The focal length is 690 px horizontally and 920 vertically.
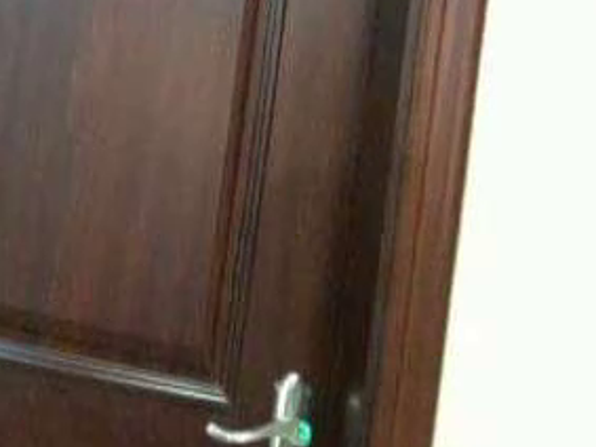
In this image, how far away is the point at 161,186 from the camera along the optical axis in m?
0.754

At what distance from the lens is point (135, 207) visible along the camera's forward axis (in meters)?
0.744

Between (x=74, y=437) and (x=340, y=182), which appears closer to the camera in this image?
(x=74, y=437)

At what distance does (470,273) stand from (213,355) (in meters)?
0.280

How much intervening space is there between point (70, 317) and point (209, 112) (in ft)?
0.752

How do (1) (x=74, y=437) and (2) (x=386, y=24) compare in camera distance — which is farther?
(2) (x=386, y=24)

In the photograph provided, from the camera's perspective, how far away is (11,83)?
715 millimetres

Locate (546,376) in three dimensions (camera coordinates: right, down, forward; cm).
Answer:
(26.2, 12.4, 75.8)

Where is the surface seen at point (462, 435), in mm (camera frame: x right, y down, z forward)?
(169, 166, 725)

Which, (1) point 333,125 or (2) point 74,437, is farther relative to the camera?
(1) point 333,125

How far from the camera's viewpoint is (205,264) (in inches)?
29.93

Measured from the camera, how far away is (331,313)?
0.787 metres

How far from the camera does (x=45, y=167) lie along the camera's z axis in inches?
28.28

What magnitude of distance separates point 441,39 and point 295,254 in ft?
0.733

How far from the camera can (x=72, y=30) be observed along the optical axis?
73.9 centimetres

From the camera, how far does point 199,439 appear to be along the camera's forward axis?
0.733 metres

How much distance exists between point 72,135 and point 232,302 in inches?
8.73

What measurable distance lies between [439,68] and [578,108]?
0.168 meters

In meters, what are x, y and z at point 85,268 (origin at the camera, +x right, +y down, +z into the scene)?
(-0.230, 0.036, 0.722)

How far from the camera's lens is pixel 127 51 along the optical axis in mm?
755

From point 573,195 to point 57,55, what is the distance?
564 mm
